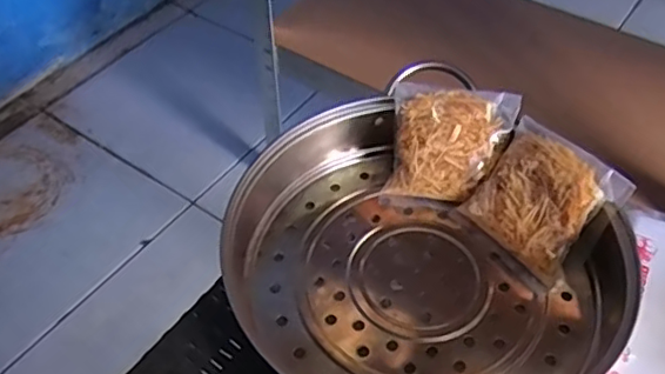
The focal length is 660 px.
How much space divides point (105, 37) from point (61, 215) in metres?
0.469

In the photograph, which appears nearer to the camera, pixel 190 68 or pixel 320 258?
pixel 320 258

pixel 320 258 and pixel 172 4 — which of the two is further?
pixel 172 4

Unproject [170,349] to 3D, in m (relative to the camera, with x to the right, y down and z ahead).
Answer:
(-0.109, 0.109, 0.445)

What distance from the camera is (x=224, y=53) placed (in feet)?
4.443

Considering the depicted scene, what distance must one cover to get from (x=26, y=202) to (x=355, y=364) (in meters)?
0.848

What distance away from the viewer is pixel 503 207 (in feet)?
1.569

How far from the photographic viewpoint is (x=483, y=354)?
0.436m

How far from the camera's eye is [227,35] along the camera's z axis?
4.492ft

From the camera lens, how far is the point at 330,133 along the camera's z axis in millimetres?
529

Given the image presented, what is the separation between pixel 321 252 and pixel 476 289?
0.115 m

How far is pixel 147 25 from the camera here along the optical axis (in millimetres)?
1411

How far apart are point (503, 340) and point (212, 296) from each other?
0.203 metres

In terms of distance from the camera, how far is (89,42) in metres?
1.343

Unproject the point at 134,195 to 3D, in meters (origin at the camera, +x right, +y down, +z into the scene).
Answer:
(-0.322, 0.014, 1.077)

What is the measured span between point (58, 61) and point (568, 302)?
114.9cm

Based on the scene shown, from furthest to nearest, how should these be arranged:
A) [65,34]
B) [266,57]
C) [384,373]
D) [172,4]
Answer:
1. [172,4]
2. [65,34]
3. [266,57]
4. [384,373]

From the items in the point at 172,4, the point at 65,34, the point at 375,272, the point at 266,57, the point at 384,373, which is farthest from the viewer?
the point at 172,4

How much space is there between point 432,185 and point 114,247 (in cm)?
67.4

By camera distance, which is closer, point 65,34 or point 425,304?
point 425,304

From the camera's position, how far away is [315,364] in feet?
1.419

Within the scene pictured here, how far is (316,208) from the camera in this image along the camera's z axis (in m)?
0.523

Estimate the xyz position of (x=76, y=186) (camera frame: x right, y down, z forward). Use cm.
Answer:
(-42.7, -0.1, 110.4)
